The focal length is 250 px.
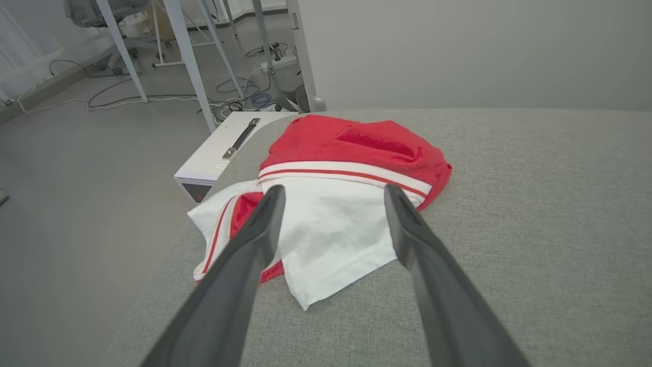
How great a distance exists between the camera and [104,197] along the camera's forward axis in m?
1.038

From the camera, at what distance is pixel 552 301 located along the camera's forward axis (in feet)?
0.564

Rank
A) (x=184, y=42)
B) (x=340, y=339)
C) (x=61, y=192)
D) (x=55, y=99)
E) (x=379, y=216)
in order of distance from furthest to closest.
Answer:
(x=55, y=99) → (x=61, y=192) → (x=184, y=42) → (x=379, y=216) → (x=340, y=339)

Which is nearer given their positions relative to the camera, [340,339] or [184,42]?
[340,339]

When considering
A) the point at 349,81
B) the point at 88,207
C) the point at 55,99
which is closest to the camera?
the point at 349,81

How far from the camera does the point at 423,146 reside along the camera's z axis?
0.225m

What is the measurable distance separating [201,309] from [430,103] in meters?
0.665

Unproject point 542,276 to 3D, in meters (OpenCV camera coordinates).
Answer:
(0.168, 0.078, 0.184)

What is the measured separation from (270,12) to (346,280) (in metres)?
3.099

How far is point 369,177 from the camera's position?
0.706 feet

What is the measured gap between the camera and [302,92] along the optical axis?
2.512 feet

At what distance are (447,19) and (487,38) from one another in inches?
3.56

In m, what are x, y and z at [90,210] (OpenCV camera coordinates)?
(-0.974, 0.145, 0.997)

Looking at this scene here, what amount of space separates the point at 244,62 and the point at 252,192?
1.858 m

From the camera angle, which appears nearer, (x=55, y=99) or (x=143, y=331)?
(x=143, y=331)

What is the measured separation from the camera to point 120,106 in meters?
1.699

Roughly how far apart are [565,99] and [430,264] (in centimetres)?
68.3

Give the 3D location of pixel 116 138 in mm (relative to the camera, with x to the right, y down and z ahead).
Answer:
(-1183, -208, 1374)

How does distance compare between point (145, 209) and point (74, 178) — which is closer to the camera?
point (145, 209)

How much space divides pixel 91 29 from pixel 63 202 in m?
2.154

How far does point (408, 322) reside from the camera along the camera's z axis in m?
0.181

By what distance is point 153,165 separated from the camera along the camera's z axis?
1126 millimetres

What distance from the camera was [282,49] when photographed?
70.46 inches
